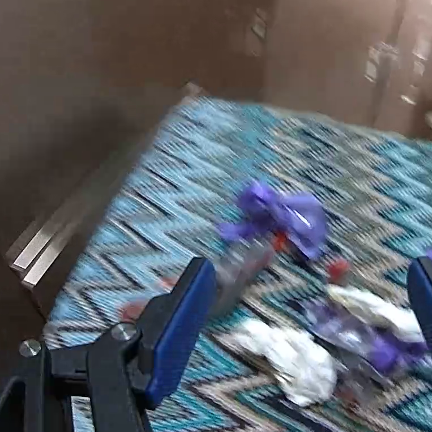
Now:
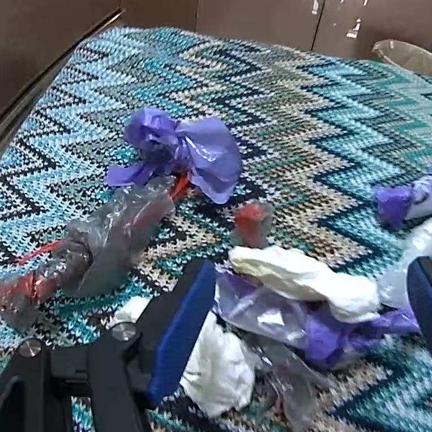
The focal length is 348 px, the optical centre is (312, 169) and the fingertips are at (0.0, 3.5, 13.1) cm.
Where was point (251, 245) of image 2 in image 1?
[340, 285]
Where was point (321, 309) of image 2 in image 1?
[386, 332]
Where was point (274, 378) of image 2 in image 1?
[349, 379]
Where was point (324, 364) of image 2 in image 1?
[385, 371]
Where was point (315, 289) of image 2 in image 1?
[384, 316]
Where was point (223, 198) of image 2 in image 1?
[311, 253]
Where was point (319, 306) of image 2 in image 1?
[384, 330]
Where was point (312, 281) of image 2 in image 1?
[383, 310]
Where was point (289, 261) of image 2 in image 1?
[367, 298]
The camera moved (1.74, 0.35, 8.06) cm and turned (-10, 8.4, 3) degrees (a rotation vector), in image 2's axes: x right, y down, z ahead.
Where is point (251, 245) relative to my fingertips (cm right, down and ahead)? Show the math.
Match in image 1: (340, 285)
Lens distortion: too large to triangulate
Depth ~ 18.0 cm
Right of the camera ~ -3.2 cm
Down from the camera ~ 4.1 cm
From the fingertips = (right, down, depth) - fingertips = (-3.2, 4.1, 18.0) - (0.0, 3.5, 13.1) = (-3.2, 0.6, 4.9) cm
If I closed now, would that point be between the fingertips? no
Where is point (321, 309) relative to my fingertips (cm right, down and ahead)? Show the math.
Match in image 1: (386, 332)
Lens distortion: too large to triangulate
Depth ~ 15.3 cm
Right of the camera ~ 0.5 cm
Down from the camera ~ 6.6 cm
From the fingertips = (right, down, depth) - fingertips = (0.5, 6.6, 15.3) - (0.0, 3.5, 13.1) = (0.5, 3.1, 2.2) cm
If I closed now, would that point be between the fingertips? no
